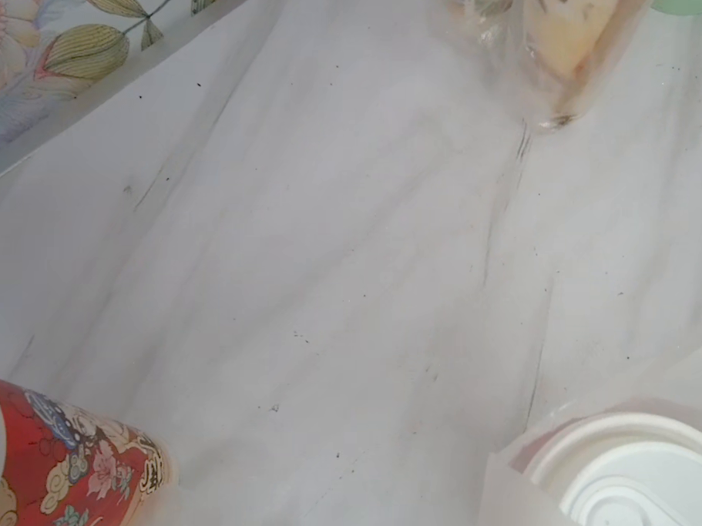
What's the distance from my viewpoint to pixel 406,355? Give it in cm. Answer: about 35.2 cm
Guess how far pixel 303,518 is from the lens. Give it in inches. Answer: about 12.8 in
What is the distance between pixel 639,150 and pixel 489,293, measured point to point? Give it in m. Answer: about 0.163 m
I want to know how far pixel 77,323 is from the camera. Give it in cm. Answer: about 40.8 cm
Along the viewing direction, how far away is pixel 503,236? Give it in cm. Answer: about 37.1 cm
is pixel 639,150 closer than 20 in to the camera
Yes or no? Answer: yes
